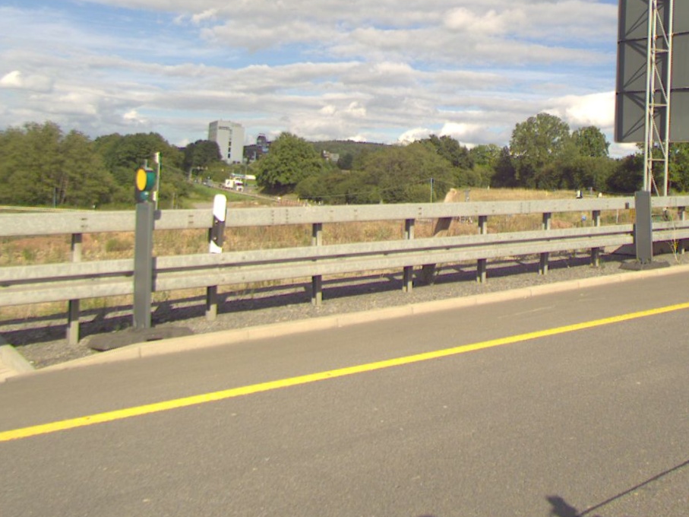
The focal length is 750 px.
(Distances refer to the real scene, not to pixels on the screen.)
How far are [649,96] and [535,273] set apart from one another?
16.5ft

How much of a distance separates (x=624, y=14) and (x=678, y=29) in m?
1.32

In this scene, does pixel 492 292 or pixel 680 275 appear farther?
pixel 680 275

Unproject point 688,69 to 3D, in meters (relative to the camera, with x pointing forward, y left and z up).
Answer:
(13.18, -6.39, 3.34)

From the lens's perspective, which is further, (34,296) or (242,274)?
(242,274)

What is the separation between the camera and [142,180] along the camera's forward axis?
6859 millimetres

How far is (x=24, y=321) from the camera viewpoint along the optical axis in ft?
37.9

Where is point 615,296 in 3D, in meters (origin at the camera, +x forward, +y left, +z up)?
(9.16, -3.36, -0.47)

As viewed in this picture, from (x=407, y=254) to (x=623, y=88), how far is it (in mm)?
7929

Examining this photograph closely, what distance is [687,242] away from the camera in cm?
1339

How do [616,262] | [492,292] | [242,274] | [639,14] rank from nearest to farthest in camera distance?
[242,274], [492,292], [616,262], [639,14]

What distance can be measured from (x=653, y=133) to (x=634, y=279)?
431 cm

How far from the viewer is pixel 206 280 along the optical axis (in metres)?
7.47

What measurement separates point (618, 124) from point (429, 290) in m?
7.34

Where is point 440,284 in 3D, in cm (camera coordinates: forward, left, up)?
(981, -126, -32)

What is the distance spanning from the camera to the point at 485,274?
10339mm

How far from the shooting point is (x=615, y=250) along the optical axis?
13.5 m

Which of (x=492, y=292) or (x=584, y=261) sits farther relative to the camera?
(x=584, y=261)

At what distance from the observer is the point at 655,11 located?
1321cm

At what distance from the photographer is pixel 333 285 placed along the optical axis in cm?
986

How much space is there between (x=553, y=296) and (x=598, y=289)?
990 millimetres

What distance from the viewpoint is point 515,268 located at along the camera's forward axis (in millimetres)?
11287

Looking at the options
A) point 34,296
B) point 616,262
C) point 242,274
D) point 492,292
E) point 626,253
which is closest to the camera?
point 34,296
